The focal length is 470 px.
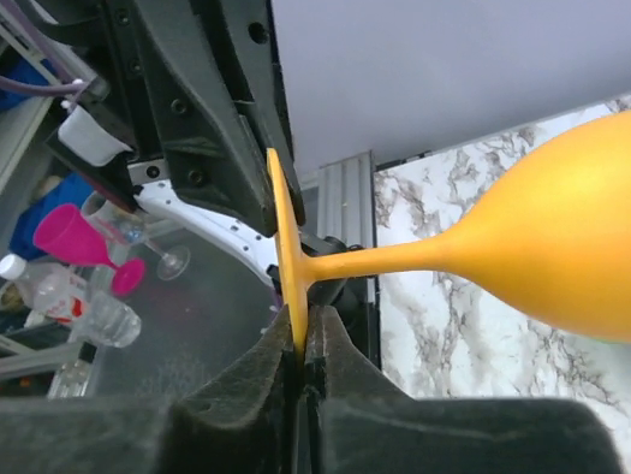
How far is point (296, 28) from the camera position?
2.026ft

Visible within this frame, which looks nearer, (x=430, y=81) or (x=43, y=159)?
(x=430, y=81)

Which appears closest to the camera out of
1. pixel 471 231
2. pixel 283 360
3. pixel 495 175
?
pixel 283 360

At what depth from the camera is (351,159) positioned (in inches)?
31.00

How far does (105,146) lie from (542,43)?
0.547m

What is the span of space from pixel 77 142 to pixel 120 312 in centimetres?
35.3

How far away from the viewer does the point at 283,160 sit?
16.7 cm

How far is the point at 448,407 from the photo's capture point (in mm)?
33

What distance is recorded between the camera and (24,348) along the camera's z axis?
6.430ft

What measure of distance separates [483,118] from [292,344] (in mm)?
685

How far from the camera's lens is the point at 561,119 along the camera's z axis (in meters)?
0.641

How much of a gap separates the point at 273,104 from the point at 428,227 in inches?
19.44

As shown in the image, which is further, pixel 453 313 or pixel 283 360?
pixel 453 313

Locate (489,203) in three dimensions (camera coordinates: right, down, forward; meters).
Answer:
(0.056, -0.011, 0.152)

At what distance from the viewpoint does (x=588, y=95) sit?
0.665 metres

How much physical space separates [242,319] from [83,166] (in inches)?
11.75

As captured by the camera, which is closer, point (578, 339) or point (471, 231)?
point (471, 231)

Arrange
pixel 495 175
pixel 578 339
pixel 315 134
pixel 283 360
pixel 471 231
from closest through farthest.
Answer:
pixel 283 360 < pixel 471 231 < pixel 578 339 < pixel 495 175 < pixel 315 134

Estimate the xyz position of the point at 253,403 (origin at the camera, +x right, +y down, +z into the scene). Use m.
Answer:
(-0.010, 0.026, 0.074)

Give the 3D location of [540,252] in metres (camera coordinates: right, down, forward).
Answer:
(0.066, 0.004, 0.137)

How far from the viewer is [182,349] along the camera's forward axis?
2.350ft

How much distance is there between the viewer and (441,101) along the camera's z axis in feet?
2.268

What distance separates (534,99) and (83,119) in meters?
0.584
